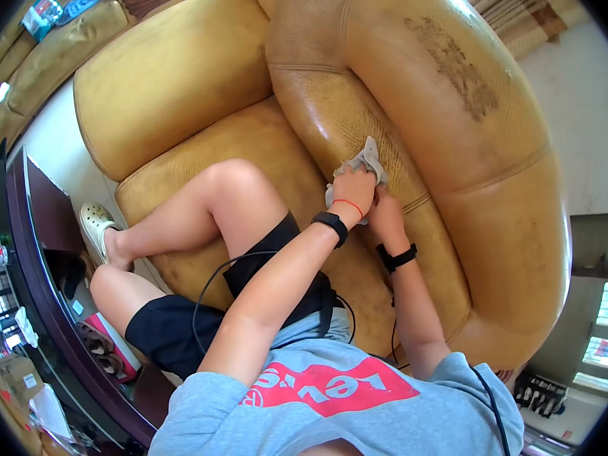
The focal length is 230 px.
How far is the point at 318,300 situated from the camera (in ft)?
1.638

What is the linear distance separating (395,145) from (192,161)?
51.0 centimetres

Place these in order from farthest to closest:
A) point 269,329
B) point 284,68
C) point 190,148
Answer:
1. point 190,148
2. point 284,68
3. point 269,329

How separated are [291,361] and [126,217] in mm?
565

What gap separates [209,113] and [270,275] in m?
0.465

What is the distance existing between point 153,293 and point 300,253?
1.154 ft

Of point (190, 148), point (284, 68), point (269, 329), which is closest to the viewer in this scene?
point (269, 329)

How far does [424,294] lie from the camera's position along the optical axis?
1.294 ft

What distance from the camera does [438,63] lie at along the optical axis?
0.278 metres

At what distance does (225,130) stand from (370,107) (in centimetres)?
38.5

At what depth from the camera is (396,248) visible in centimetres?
42.0

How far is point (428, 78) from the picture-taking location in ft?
1.027

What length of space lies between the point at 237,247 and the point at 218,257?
0.384 feet

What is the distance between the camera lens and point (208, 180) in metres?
0.415

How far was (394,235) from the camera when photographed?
0.423m

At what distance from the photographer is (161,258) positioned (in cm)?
55.2

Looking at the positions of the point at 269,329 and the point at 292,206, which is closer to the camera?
the point at 269,329

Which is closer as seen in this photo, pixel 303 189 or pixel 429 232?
pixel 429 232

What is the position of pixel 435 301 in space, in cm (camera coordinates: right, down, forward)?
(38.6, 21.6, 58.1)

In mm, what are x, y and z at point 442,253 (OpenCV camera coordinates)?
(361, 68, 531)

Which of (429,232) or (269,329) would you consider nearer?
(269,329)

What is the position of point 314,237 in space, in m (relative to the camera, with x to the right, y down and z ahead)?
(0.017, 0.014, 0.367)

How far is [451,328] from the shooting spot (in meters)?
0.559
